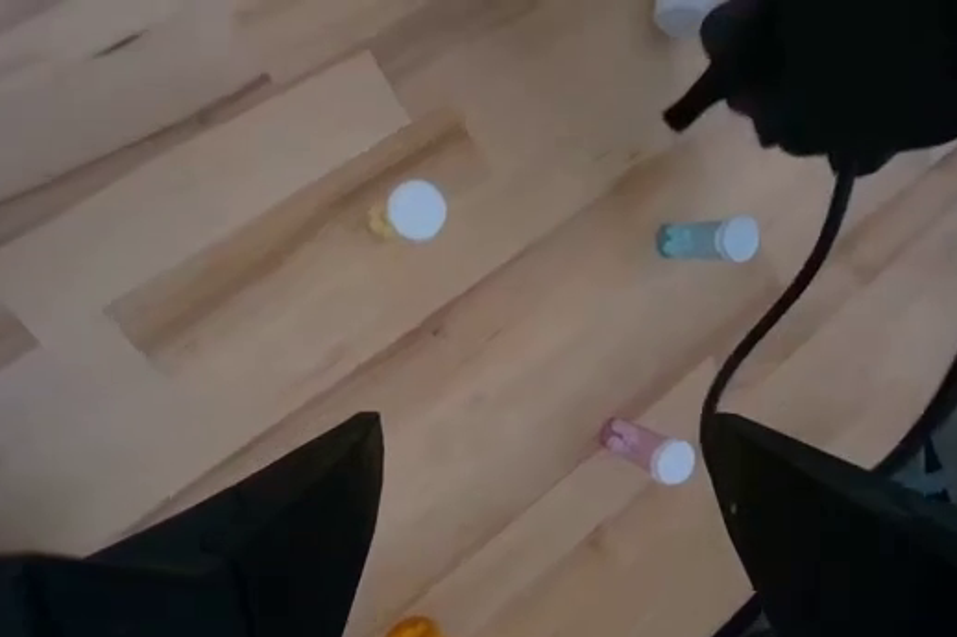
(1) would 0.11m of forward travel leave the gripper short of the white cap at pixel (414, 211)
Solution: yes
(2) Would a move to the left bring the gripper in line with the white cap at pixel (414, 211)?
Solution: yes
